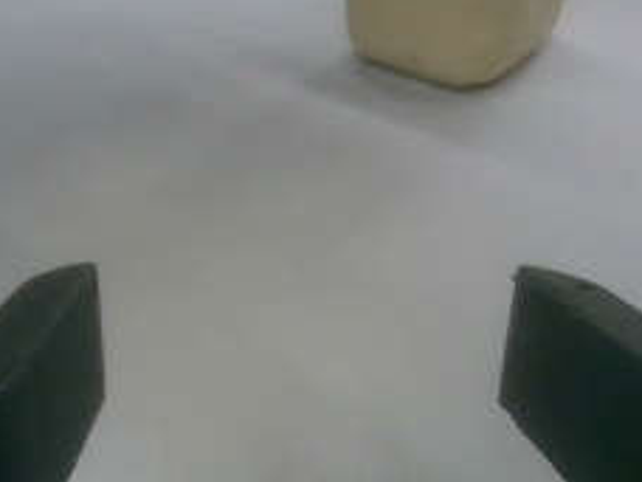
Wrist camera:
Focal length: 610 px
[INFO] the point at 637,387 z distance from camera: 7.7 centimetres
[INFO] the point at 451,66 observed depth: 28.0 centimetres
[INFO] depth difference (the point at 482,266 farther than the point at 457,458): 4.9 centimetres
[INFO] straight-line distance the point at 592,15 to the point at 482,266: 19.6 centimetres
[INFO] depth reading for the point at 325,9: 36.3 centimetres
